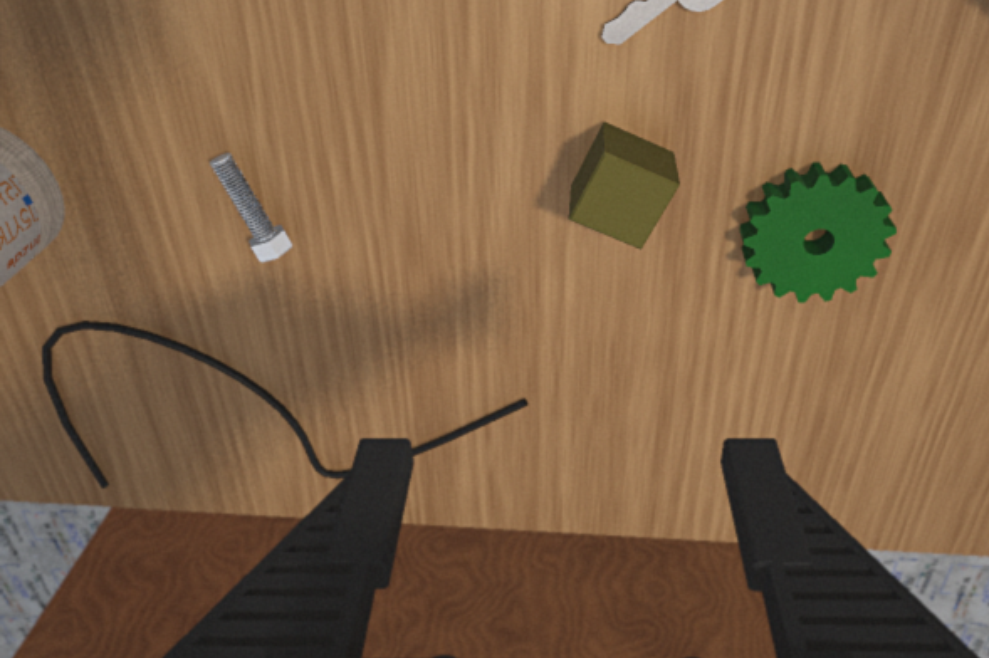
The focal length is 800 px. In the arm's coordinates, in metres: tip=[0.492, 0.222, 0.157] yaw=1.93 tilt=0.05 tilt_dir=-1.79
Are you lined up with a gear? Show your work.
Gear: pixel (806, 212)
Spot straight below the gripper: (578, 208)
Offset right in the image: about 0.074 m
Offset up in the image: about -0.008 m
Image right, in the arm's axes = (cos(yaw), sin(yaw)) = (cos(1.93), sin(1.93)) = (-0.352, 0.936)
Image up, in the arm's axes = (-sin(yaw), cos(yaw)) = (-0.936, -0.352)
Move = offset right * image right + offset up * image up = 0.074 * (-0.352, 0.936) + (-0.008) * (-0.936, -0.352) = (-0.019, 0.072) m
Target = tip + move = (0.492, 0.222) + (-0.019, 0.072) = (0.473, 0.294) m
Distance to move = sqrt((-0.019)^2 + 0.072^2) = 0.074 m
Lined up (within 0.02 m)? 0.074 >= 0.02, so no
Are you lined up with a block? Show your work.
Block: pixel (623, 185)
Spot straight below the gripper: (578, 208)
Offset right in the image: about 0.014 m
Offset up in the image: about 0.008 m
Image right, in the arm's axes = (cos(yaw), sin(yaw)) = (cos(1.93), sin(1.93)) = (-0.352, 0.936)
Image up, in the arm's axes = (-sin(yaw), cos(yaw)) = (-0.936, -0.352)
Move = offset right * image right + offset up * image up = 0.014 * (-0.352, 0.936) + 0.008 * (-0.936, -0.352) = (-0.012, 0.010) m
Target = tip + move = (0.492, 0.222) + (-0.012, 0.010) = (0.480, 0.232) m
Distance to move = sqrt((-0.012)^2 + 0.010^2) = 0.016 m
Lined up (within 0.02 m)? 0.016 < 0.02, so yes
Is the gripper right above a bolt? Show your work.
Bolt: pixel (251, 210)
Spot straight below the gripper: (578, 208)
Offset right in the image: about -0.113 m
Offset up in the image: about -0.011 m
Image right, in the arm's axes = (cos(yaw), sin(yaw)) = (cos(1.93), sin(1.93)) = (-0.352, 0.936)
Image up, in the arm's axes = (-sin(yaw), cos(yaw)) = (-0.936, -0.352)
Move = offset right * image right + offset up * image up = -0.113 * (-0.352, 0.936) + (-0.011) * (-0.936, -0.352) = (0.050, -0.102) m
Target = tip + move = (0.492, 0.222) + (0.050, -0.102) = (0.542, 0.120) m
Distance to move = sqrt(0.050^2 + (-0.102)^2) = 0.114 m
Lined up (within 0.02 m)? 0.114 >= 0.02, so no
